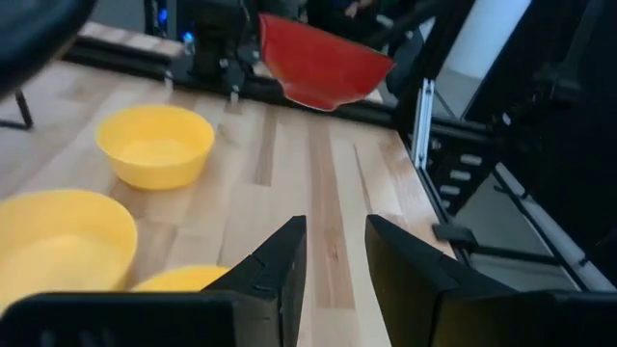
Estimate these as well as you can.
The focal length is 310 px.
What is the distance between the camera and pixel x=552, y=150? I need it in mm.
2159 mm.

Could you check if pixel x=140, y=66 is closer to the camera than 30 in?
Yes.

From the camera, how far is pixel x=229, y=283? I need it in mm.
61 mm.

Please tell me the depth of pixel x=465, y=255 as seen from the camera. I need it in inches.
15 in.

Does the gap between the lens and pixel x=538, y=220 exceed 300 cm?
No.

